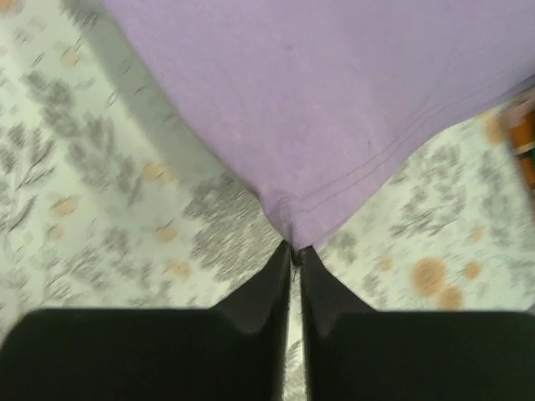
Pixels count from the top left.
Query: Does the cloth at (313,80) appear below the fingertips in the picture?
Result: No.
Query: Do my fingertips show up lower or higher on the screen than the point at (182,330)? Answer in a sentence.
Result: The fingertips are higher in the image.
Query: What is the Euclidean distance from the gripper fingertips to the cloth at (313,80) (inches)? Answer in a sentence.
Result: That's about 7.1 inches.
